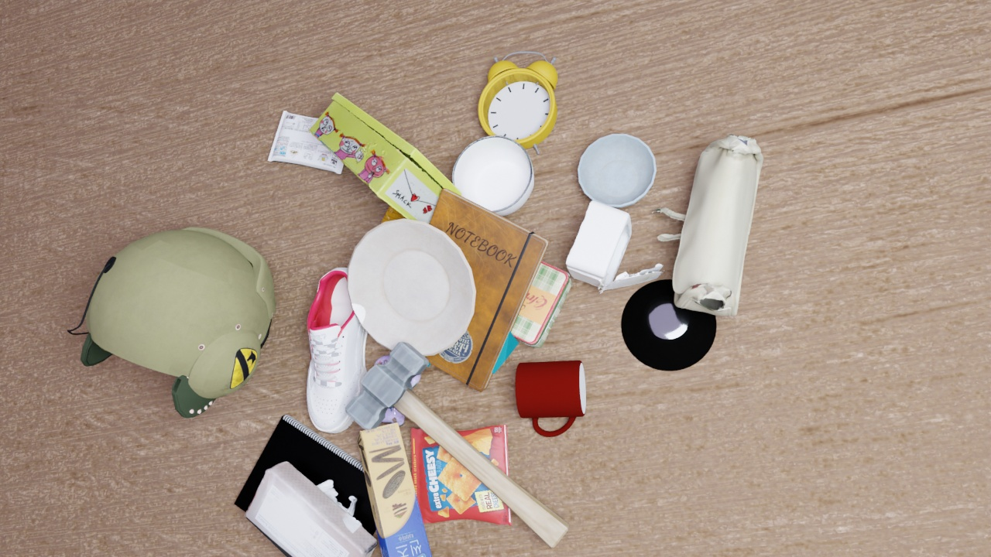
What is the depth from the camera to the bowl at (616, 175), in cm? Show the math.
Edge pixels: (577, 171), (656, 171)
Physical size across the view ~ 11.0 cm
Apparent size = 656 - 577 = 79 px
Focal length ~ 710 px
Distance from the camera = focal length * physical size / apparent size = 710 * 11.0 / 79 = 98.9 cm
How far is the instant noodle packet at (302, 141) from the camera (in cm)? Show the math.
Edge pixels: (269, 152), (343, 166)
Physical size across the view ~ 11.9 cm
Apparent size = sqrt((343 - 269)**2 + (166 - 152)**2) = 75 px
Distance from the camera = focal length * physical size / apparent size = 710 * 11.9 / 75 = 112.7 cm
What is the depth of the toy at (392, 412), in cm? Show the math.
Edge pixels: (389, 355), (397, 424)
Physical size across the view ~ 9.8 cm
Apparent size = sqrt((397 - 389)**2 + (424 - 355)**2) = 69 px
Distance from the camera = focal length * physical size / apparent size = 710 * 9.8 / 69 = 100.8 cm
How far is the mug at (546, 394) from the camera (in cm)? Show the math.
Edge pixels: (550, 361), (550, 437)
Physical size across the view ~ 10.0 cm
Apparent size = 437 - 361 = 76 px
Distance from the camera = focal length * physical size / apparent size = 710 * 10.0 / 76 = 93.4 cm
